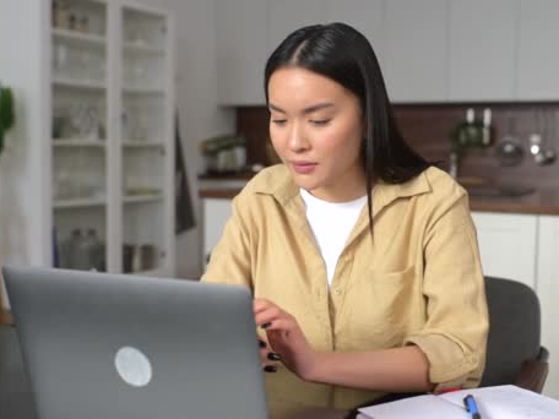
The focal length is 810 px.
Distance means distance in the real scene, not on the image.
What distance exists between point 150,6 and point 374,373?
4278mm

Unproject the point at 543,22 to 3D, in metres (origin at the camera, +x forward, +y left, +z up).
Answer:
(4.62, -1.53, 1.08)

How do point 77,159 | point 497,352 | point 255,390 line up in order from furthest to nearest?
point 77,159 > point 497,352 > point 255,390

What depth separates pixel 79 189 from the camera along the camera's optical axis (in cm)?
469

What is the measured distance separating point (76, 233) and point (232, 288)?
4.16 m

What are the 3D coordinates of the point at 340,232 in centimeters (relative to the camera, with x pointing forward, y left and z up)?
(131, -10, -4)

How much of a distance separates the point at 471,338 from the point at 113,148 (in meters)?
3.83

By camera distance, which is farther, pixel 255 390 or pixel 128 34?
pixel 128 34

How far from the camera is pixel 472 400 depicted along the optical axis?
3.01ft

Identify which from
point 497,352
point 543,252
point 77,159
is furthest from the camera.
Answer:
point 77,159

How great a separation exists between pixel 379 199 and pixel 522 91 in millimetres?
3737

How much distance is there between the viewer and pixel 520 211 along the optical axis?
2785 millimetres

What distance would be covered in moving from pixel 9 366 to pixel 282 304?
1.41ft

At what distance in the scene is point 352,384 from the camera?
41.8 inches

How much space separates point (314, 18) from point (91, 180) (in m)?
1.87

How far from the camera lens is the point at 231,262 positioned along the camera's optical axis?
54.5 inches

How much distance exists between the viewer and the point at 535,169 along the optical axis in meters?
5.01

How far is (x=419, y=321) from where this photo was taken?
1272mm

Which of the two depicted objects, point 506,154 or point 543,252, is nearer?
point 543,252

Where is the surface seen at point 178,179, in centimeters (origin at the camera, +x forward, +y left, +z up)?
(546, 68, 20)

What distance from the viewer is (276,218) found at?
4.40 feet

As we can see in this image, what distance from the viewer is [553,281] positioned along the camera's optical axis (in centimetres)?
276

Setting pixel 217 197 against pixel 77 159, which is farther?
pixel 77 159
